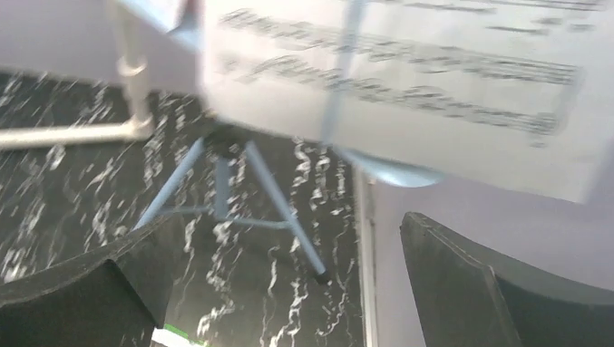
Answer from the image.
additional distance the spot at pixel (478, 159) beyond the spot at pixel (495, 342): 8.7 cm
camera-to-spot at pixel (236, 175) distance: 72.1 cm
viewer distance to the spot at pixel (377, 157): 19.6 cm
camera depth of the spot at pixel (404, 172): 19.5 cm
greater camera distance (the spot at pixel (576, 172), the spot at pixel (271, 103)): The spot at pixel (271, 103)
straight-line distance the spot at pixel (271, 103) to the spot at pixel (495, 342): 16.3 cm
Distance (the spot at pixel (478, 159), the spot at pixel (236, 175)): 59.0 cm
